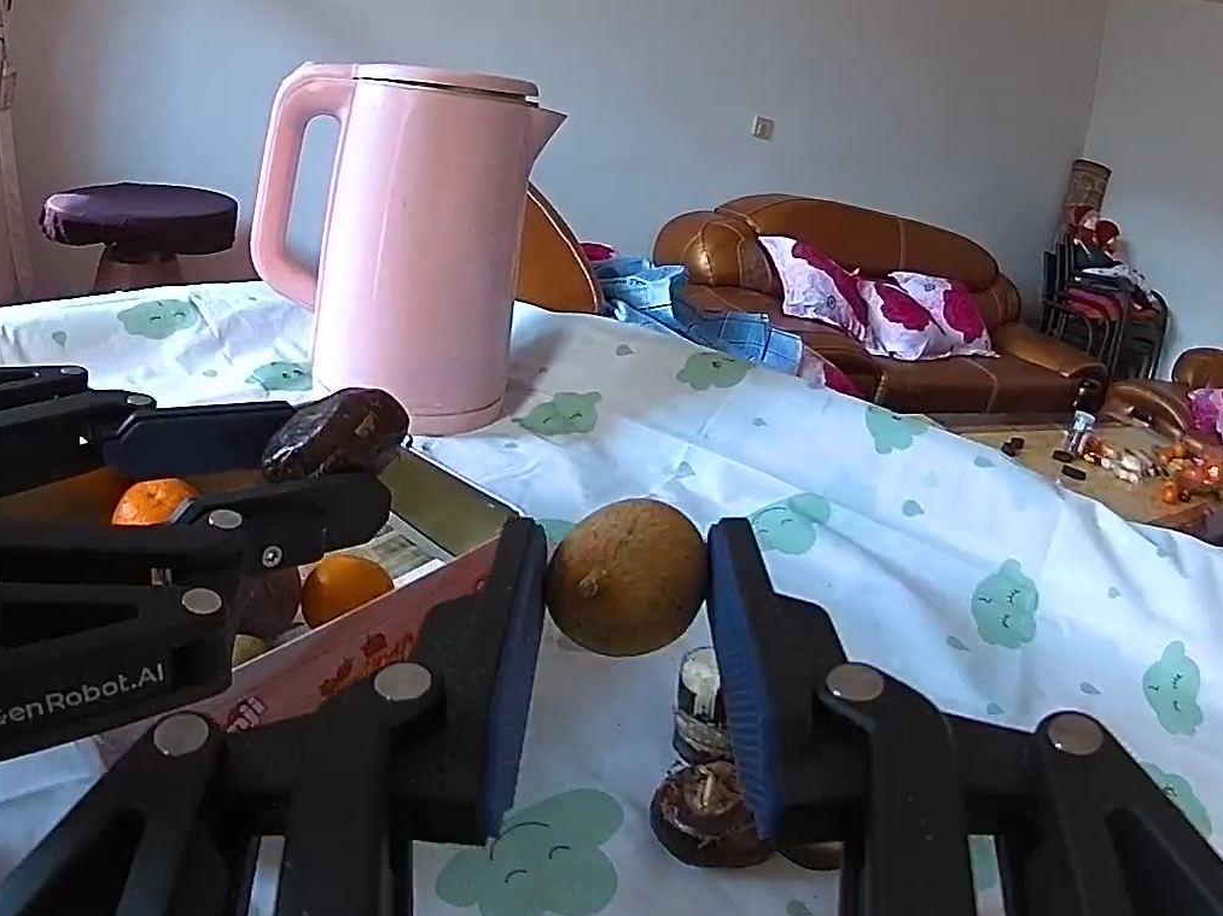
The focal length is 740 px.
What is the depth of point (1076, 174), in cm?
397.7
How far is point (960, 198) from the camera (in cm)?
357.5
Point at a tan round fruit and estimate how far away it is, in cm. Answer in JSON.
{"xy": [627, 593], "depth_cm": 10.8}
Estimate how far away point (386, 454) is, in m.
0.180
